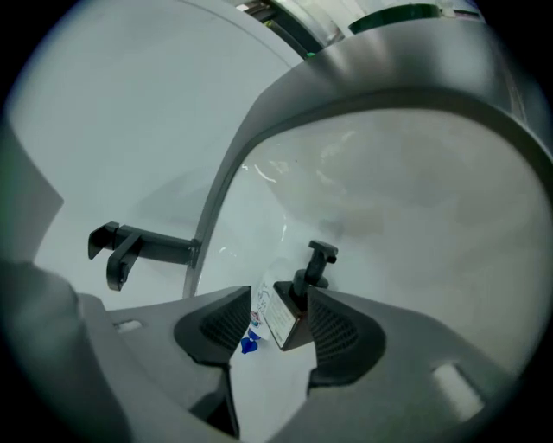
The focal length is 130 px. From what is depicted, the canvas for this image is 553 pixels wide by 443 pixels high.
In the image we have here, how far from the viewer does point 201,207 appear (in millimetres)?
284

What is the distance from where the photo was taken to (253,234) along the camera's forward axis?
219 millimetres

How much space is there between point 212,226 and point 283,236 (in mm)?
122

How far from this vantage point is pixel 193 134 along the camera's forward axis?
0.223 metres

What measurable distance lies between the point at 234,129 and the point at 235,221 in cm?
23.1

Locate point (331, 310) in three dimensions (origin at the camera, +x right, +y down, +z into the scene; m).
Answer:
(0.035, 0.056, 0.070)

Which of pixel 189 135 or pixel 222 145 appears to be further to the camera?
pixel 222 145

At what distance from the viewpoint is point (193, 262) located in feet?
0.707

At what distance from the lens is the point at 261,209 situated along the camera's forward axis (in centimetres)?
21.5

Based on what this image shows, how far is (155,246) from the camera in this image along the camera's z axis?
182mm

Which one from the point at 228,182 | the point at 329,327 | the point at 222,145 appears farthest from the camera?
the point at 222,145

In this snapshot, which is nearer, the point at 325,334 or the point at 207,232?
the point at 325,334

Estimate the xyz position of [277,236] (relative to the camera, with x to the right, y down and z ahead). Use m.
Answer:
(0.001, 0.026, 0.224)

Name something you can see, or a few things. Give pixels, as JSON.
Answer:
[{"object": "pump bottle", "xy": [290, 315]}, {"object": "clear bottle", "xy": [260, 313]}]

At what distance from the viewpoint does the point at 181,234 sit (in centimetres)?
27.2

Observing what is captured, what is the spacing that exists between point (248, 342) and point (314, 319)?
22.5 centimetres

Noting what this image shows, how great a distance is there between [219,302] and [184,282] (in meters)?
0.345

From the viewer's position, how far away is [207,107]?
0.703ft
